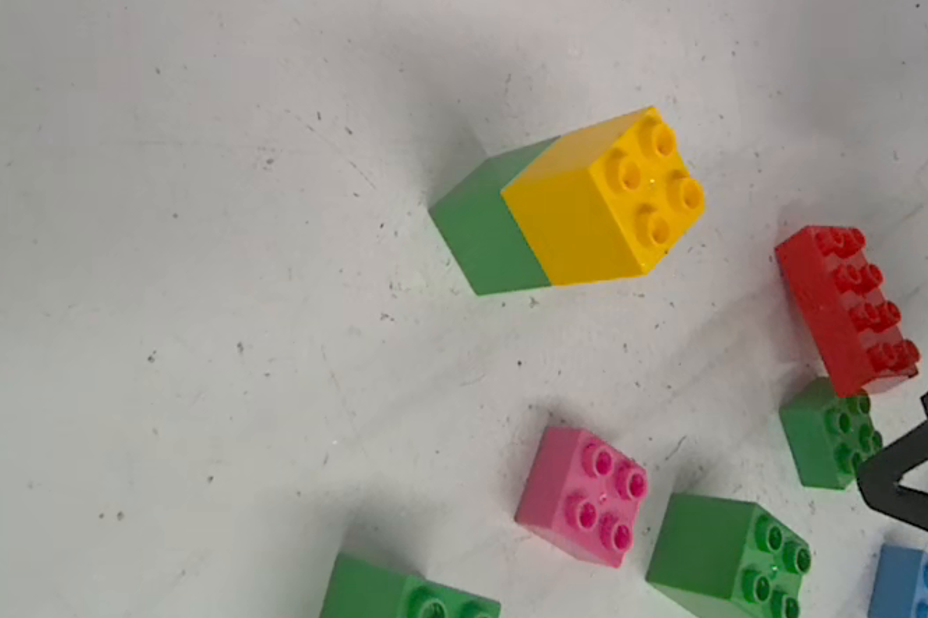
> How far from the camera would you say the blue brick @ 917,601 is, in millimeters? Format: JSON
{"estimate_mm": 388}
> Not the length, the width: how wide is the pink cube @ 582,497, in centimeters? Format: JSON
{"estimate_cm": 3.8}
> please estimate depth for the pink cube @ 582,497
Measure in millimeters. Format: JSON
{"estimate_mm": 291}
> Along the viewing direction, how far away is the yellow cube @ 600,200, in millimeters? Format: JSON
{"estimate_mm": 241}
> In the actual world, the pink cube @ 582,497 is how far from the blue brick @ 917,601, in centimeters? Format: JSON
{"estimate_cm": 19.3}
